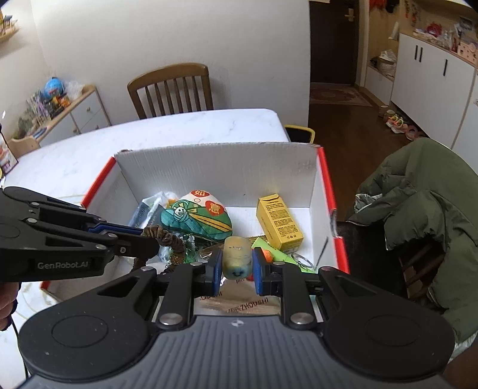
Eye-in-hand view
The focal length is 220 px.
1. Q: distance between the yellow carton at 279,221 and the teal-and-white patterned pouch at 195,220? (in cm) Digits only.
9.9
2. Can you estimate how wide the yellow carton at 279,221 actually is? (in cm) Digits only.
4.2
